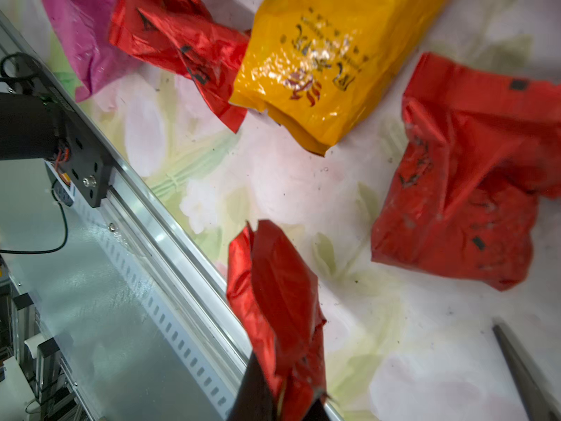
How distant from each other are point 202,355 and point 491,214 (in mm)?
253

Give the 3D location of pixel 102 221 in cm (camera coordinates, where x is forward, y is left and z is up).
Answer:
(27.5, 21.2, -1.2)

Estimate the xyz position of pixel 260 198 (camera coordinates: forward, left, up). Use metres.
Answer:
(0.162, 0.014, 0.008)

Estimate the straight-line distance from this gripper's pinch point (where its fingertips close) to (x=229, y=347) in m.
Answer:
0.143

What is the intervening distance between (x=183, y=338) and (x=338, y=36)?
0.274 metres

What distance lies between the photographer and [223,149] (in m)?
0.167

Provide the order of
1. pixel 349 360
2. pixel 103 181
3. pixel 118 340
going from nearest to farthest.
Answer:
pixel 349 360 < pixel 103 181 < pixel 118 340

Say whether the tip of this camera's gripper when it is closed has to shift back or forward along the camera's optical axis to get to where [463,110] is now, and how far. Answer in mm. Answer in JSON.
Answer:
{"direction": "back", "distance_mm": 19}

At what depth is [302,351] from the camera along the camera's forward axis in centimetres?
6.3

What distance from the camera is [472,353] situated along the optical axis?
12.2 cm

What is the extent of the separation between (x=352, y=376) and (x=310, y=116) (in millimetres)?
156

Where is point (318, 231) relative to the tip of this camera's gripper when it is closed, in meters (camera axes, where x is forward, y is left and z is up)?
(0.051, -0.026, 0.037)

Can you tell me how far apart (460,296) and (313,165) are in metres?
0.096

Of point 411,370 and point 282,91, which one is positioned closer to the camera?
point 282,91

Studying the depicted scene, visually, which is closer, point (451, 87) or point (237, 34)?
point (451, 87)

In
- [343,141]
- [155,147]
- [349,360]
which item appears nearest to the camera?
[343,141]

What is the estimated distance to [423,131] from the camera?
7.6 centimetres

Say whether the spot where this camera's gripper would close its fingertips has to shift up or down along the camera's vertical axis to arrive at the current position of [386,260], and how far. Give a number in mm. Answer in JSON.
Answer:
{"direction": "up", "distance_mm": 29}

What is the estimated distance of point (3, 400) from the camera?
608 millimetres

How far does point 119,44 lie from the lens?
0.424ft

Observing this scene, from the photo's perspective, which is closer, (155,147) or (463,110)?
(463,110)

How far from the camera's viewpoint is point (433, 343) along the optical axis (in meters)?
0.130

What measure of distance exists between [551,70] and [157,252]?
0.286m

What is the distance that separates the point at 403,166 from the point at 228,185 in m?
0.115

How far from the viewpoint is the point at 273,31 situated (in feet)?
0.305

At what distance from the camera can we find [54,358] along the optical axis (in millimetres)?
513

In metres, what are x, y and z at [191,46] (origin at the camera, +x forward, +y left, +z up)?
(0.119, 0.046, 0.079)
